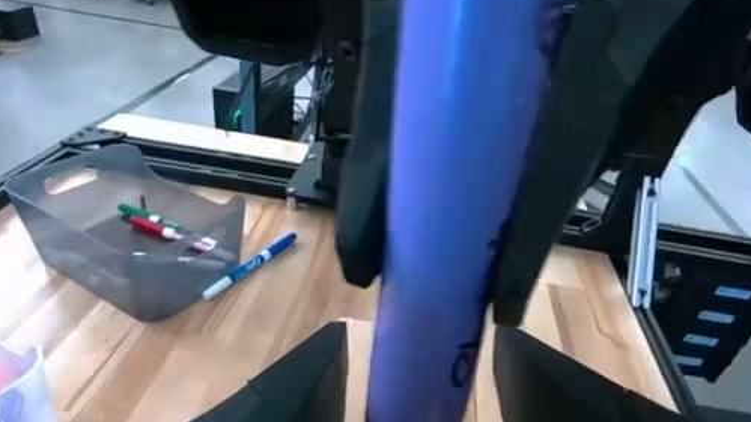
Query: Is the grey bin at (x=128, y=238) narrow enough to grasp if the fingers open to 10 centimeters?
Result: No
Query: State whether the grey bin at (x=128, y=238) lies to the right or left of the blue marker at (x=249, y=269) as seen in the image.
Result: Left
